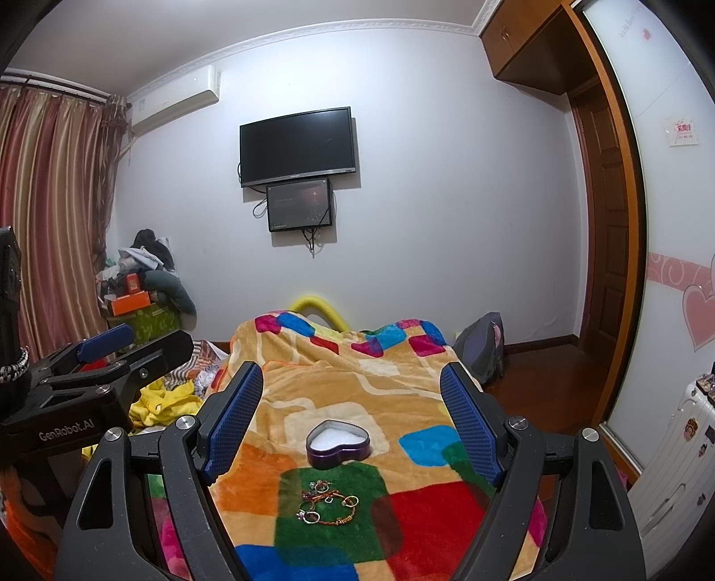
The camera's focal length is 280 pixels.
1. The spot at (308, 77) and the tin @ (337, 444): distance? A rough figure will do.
approximately 1975 mm
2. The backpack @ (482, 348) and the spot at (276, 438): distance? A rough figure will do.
approximately 1339 mm
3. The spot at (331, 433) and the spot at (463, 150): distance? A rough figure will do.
approximately 1722 mm
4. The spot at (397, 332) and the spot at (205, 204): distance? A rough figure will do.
approximately 1533 mm
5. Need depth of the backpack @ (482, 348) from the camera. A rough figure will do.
approximately 1433 mm
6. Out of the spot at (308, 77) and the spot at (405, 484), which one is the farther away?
the spot at (308, 77)
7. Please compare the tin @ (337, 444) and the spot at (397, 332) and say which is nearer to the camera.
the tin @ (337, 444)
